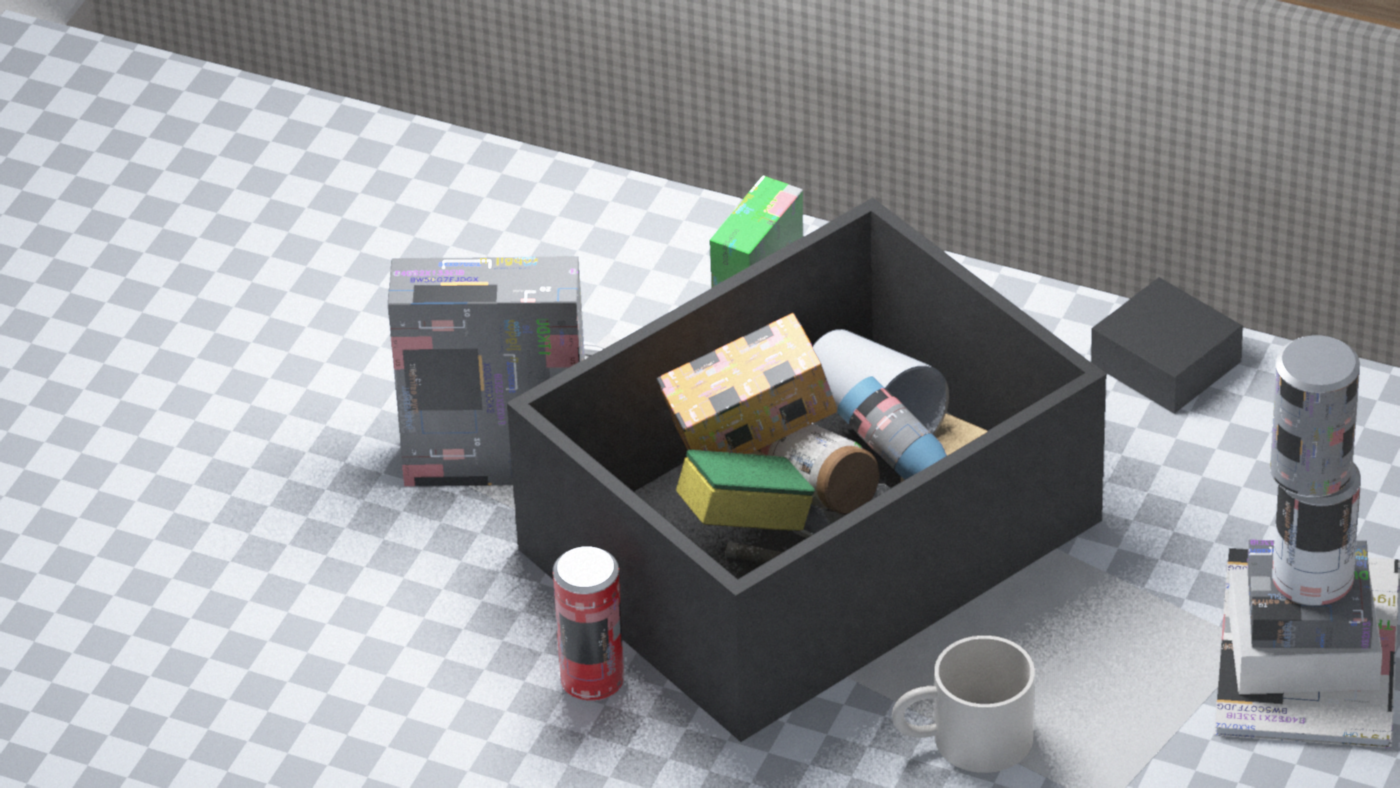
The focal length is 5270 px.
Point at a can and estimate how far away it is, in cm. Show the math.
Position in the image: (1316, 544)
Endpoints: (1275, 530), (1356, 535)
Apparent size = √((1356 - 1275)² + (535 - 530)²) = 81 px
True size ≈ 6.6 cm
Distance from the camera = focal length × true size / apparent size = 5270 × 6.6 / 81 = 429.4 cm
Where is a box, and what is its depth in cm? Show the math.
Position in the image: (475, 356)
Endpoints: (394, 372), (563, 370)
Apparent size = √((563 - 394)² + (372 - 370)²) = 169 px
True size ≈ 14.3 cm
Distance from the camera = focal length × true size / apparent size = 5270 × 14.3 / 169 = 445.9 cm
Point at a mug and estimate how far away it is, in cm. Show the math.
Position in the image: (978, 704)
Endpoints: (944, 756), (1013, 643)
Apparent size = √((1013 - 944)² + (756 - 643)²) = 132 px
True size ≈ 10.8 cm
Distance from the camera = focal length × true size / apparent size = 5270 × 10.8 / 132 = 431.2 cm
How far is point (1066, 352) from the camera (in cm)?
441.0
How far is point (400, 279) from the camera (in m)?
4.438
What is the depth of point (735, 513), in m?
4.348
